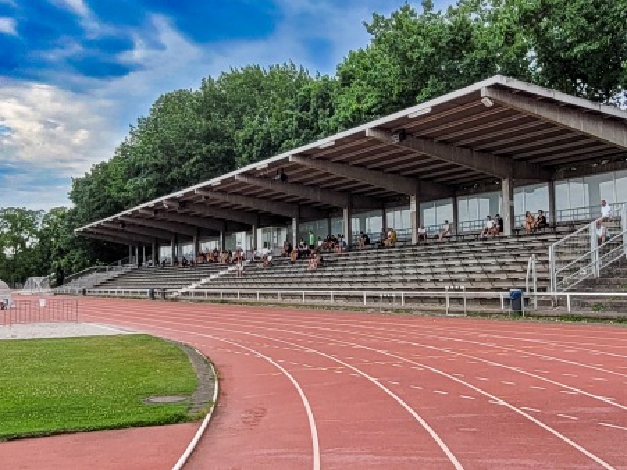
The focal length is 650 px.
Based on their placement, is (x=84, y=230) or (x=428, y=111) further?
(x=84, y=230)

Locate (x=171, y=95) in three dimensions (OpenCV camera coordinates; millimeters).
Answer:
(-15322, -15094, 70423)

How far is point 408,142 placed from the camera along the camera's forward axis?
80.0 feet

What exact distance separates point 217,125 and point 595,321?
45.8 metres

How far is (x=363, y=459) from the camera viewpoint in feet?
18.8

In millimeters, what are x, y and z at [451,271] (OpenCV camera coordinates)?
(5131, 1373, 24281)

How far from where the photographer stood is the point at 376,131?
2413 centimetres

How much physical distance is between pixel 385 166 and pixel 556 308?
13.1 meters

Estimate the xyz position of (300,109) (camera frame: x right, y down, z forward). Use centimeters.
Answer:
(-93, -934, 4835)

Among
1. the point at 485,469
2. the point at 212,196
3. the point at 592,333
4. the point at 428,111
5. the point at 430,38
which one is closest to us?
the point at 485,469

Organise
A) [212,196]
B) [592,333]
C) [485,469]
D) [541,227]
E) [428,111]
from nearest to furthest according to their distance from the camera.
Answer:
[485,469] → [592,333] → [428,111] → [541,227] → [212,196]

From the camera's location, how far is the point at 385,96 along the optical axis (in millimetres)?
34051

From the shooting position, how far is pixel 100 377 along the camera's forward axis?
1020cm

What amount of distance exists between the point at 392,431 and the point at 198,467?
6.90 ft

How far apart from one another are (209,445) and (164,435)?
0.62 meters

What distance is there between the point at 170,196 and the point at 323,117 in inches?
461

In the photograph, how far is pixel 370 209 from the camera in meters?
38.0

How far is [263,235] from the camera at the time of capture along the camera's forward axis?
156 feet

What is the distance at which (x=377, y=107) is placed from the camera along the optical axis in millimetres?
34364

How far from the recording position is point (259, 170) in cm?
3254

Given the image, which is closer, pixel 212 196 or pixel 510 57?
pixel 510 57

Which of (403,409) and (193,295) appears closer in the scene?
(403,409)

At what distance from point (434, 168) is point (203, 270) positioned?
72.5 ft
